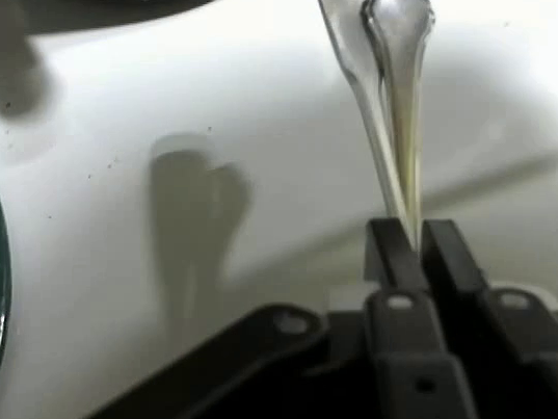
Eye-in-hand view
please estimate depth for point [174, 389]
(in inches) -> It's roughly 4.2 inches from the lens.
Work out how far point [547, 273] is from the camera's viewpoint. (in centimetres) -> Depth: 27.1 centimetres.
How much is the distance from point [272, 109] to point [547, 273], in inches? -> About 4.7 inches apart.
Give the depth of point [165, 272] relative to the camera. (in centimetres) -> Close to 28.1 centimetres.
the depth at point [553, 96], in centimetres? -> 29.5 centimetres or so.
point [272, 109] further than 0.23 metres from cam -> yep
